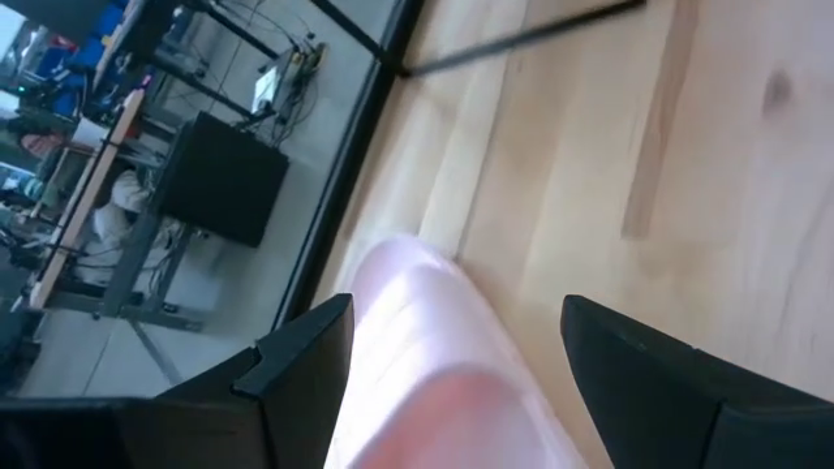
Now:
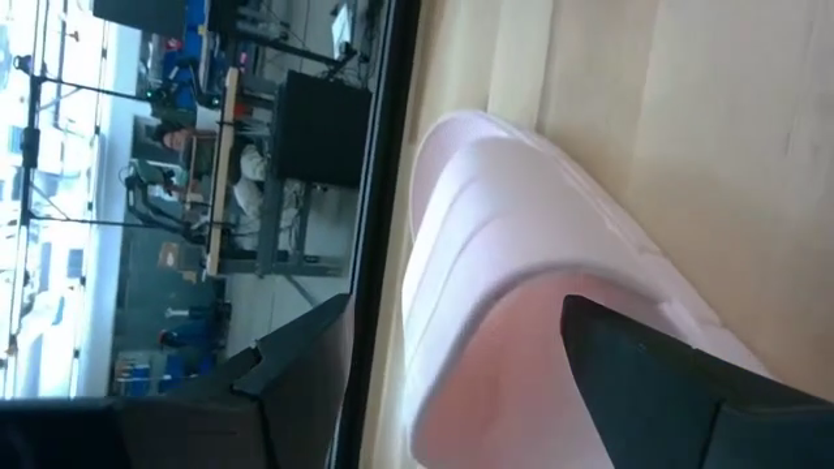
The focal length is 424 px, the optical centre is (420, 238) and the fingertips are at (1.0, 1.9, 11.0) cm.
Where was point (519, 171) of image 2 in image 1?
[448, 296]
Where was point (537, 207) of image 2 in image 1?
[459, 325]
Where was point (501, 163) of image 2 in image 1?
[436, 288]
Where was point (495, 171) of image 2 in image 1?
[431, 294]
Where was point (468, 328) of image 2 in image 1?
[404, 403]
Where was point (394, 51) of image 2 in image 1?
[348, 158]
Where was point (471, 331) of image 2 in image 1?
[405, 406]
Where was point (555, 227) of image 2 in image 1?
[469, 338]
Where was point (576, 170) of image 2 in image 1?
[481, 299]
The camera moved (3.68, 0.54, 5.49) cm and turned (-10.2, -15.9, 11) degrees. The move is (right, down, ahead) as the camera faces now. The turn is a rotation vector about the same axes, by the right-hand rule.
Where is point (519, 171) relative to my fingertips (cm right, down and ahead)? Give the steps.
In image 1: (448, 296)
Lens distortion: small
With the camera's turn undone = (448, 296) rotated by (10.2, 15.9, -11) degrees = (574, 203)
Shift in x = 574 - 519 = 55 px
Pixels from centre = 574 - 420 = 154 px
Depth = (focal length * move right - pixels from centre * move ahead) / shift = (424 * 3.68 - 154 * 5.49) / 55 = (1560.32 - 845.46) / 55 = 714.86 / 55 = 13.0 cm
Right of the camera = (x - centre x) * depth / focal length = (519 - 420) * 13.0 / 424 = 3.0 cm
Down from the camera = (y - centre y) * depth / focal length = (171 - 238) * 13.0 / 424 = -2.1 cm
Offset = (right, down, depth) - fingertips = (3.0, -2.1, 13.0) - (1.0, 1.9, 11.0) = (2.0, -4.0, 2.0) cm
Between the fingers? no
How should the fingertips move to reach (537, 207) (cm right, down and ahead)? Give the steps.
In image 1: (459, 325)
Lens distortion: small
With the camera's turn undone = (459, 325) rotated by (10.2, 15.9, -11) degrees = (591, 231)
Shift in x = 591 - 537 = 54 px
Pixels from centre = 591 - 420 = 171 px
Depth = (focal length * move right - pixels from centre * move ahead) / shift = (424 * 3.68 - 171 * 5.49) / 54 = (1560.32 - 938.79) / 54 = 621.53 / 54 = 11.5 cm
Right of the camera = (x - centre x) * depth / focal length = (537 - 420) * 11.5 / 424 = 3.2 cm
Down from the camera = (y - centre y) * depth / focal length = (207 - 238) * 11.5 / 424 = -0.8 cm
Offset = (right, down, depth) - fingertips = (3.2, -0.8, 11.5) - (1.0, 1.9, 11.0) = (2.2, -2.7, 0.5) cm
Between the fingers? no
